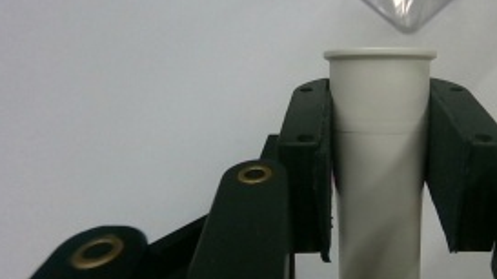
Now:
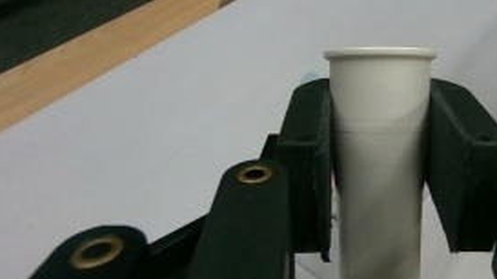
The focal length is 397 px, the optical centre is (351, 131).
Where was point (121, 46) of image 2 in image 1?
out of view
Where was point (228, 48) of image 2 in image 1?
out of view
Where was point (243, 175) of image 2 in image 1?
on the gripper
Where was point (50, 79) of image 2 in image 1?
out of view
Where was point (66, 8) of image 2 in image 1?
out of view
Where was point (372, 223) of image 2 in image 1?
moved
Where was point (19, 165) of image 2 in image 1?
out of view
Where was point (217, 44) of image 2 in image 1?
out of view
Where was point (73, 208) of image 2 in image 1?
out of view
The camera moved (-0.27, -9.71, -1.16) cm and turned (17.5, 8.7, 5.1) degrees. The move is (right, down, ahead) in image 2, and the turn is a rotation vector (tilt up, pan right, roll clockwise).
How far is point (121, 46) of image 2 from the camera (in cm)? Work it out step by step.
Match in image 1: out of view, so can't triangulate
Depth by eye: about 43.7 cm
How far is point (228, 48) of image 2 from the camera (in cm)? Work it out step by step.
Match in image 1: out of view, so can't triangulate
Depth by eye: about 42.2 cm
